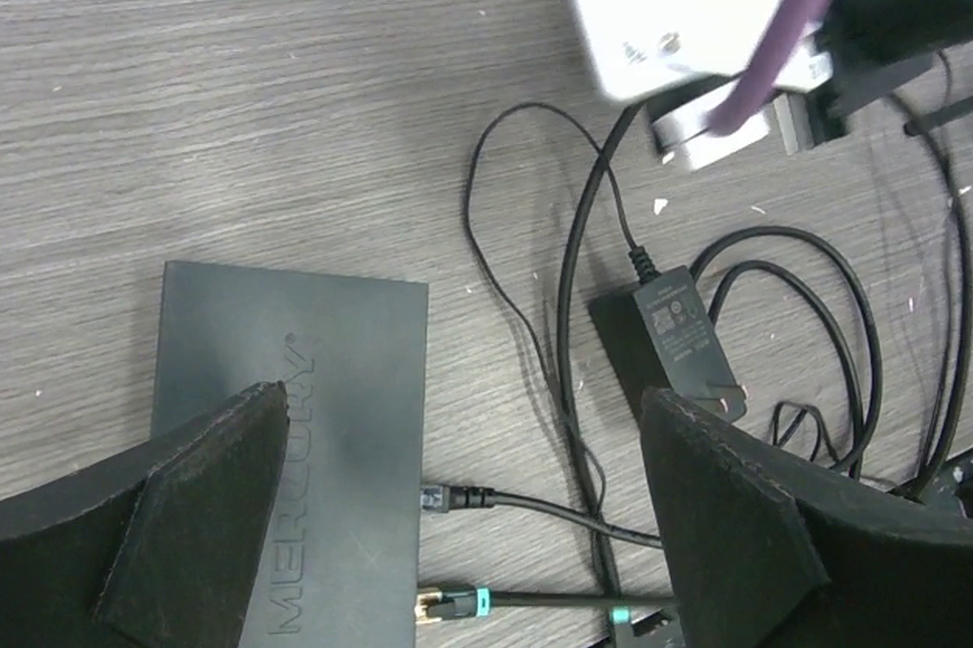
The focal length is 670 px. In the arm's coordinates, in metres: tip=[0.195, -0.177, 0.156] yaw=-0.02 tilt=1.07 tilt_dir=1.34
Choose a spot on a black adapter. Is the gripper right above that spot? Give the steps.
Black adapter: pixel (649, 318)
Spot straight below the gripper: (356, 411)
Offset right in the picture ≈ 0.120 m
Offset up in the picture ≈ 0.040 m
Picture right, in the arm's axes = (cos(yaw), sin(yaw)) = (cos(-0.02), sin(-0.02)) = (1.000, -0.020)
Picture up, in the arm's axes = (-sin(yaw), cos(yaw)) = (0.020, 1.000)
Move = offset right × picture right + offset up × picture up = 0.120 × (1.000, -0.020) + 0.040 × (0.020, 1.000) = (0.121, 0.038) m
Target = tip + move = (0.195, -0.177) + (0.121, 0.038) = (0.316, -0.139) m
Length of the move = √(0.121² + 0.038²) = 0.127 m
Lined up (within 0.02 m)? 0.127 ≥ 0.02, so no
